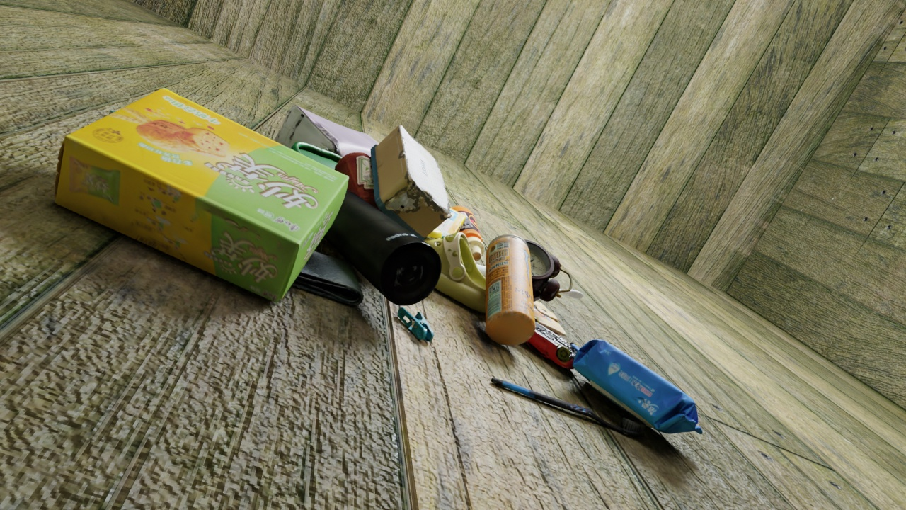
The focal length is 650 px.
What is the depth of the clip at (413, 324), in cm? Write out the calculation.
Edges: (400, 307), (431, 340)
Physical size across the line of sight ≈ 4.8 cm
Apparent size = √((431 − 400)² + (340 − 307)²) = 45 px
Depth = focal length × physical size ÷ apparent size = 650 × 4.8 ÷ 45 = 69.3 cm
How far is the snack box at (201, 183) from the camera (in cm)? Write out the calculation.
Edges: (70, 133), (318, 246)
Physical size across the line of sight ≈ 25.3 cm
Apparent size = √((318 − 70)² + (246 − 133)²) = 273 px
Depth = focal length × physical size ÷ apparent size = 650 × 25.3 ÷ 273 = 60.2 cm
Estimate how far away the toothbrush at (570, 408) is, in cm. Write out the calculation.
Edges: (491, 382), (643, 433)
Physical size across the line of sight ≈ 16.5 cm
Apparent size = √((643 − 491)² + (433 − 382)²) = 160 px
Depth = focal length × physical size ÷ apparent size = 650 × 16.5 ÷ 160 = 67.0 cm
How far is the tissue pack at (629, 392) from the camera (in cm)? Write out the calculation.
Edges: (577, 350), (702, 432)
Physical size across the line of sight ≈ 16.9 cm
Apparent size = √((702 − 577)² + (432 − 350)²) = 149 px
Depth = focal length × physical size ÷ apparent size = 650 × 16.9 ÷ 149 = 73.7 cm
